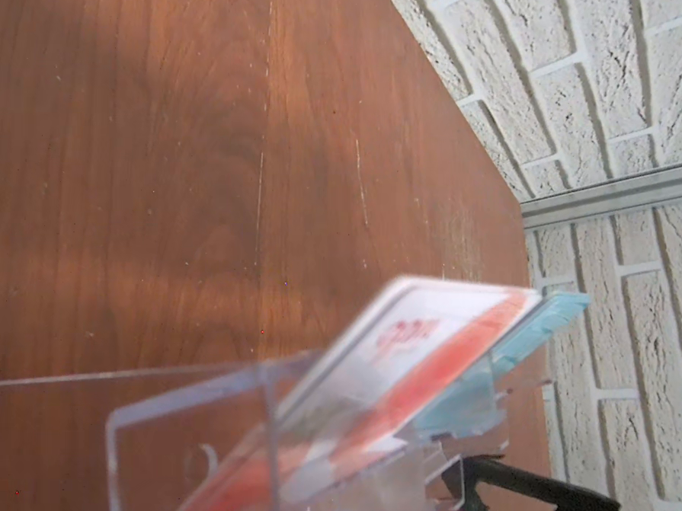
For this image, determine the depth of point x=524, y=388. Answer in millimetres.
Approximately 629 millimetres
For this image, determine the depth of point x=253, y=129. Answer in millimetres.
Approximately 237 millimetres
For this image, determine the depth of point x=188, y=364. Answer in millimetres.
Approximately 175 millimetres
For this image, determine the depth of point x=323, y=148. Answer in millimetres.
Approximately 296 millimetres
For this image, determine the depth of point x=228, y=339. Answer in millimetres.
Approximately 196 millimetres
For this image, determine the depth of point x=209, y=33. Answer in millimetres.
Approximately 219 millimetres
